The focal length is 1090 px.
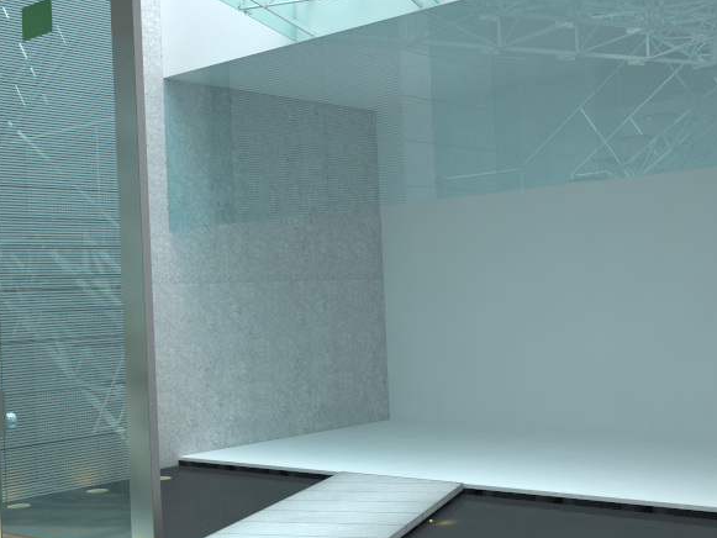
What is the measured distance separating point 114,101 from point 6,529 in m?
1.37

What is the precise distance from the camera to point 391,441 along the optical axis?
7.91 metres

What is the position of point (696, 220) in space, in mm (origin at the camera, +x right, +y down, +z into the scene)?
(2325, -335, 7500)

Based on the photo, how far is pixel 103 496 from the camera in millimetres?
3020

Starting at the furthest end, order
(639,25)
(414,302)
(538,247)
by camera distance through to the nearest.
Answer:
1. (414,302)
2. (538,247)
3. (639,25)

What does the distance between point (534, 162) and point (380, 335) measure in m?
3.86

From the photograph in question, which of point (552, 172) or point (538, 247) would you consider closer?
point (552, 172)

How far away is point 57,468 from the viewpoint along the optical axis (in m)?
3.16

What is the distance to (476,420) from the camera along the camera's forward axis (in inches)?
344

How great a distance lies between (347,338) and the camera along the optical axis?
8.98m

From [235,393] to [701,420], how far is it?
3.31 meters

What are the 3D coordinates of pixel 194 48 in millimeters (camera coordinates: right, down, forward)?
(-1116, -1499, 7460)

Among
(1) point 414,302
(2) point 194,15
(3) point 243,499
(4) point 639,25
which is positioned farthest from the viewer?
(1) point 414,302

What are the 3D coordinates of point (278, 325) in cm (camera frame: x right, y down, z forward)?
(-62, 43, 840)

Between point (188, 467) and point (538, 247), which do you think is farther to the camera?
point (538, 247)

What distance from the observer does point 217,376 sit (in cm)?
792

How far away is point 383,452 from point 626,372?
1.90m

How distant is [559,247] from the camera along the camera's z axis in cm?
822

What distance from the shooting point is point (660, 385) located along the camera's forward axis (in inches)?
303

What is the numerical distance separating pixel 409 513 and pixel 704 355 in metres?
3.16

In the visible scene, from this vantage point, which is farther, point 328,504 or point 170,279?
point 170,279

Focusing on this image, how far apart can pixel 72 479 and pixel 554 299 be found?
18.5 ft

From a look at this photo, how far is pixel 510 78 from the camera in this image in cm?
578
